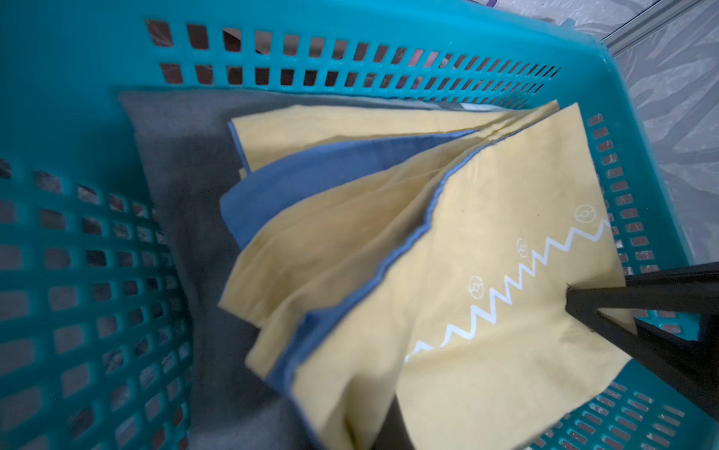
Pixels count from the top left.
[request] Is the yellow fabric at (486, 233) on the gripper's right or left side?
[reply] right
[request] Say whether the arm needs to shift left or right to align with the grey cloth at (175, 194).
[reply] left
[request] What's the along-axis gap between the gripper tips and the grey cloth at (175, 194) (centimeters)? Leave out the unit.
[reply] 3.4
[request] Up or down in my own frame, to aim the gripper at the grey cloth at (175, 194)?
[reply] up
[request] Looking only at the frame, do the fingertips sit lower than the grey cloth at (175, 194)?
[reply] yes
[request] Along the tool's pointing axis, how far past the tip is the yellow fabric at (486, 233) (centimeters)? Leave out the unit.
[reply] 8.0
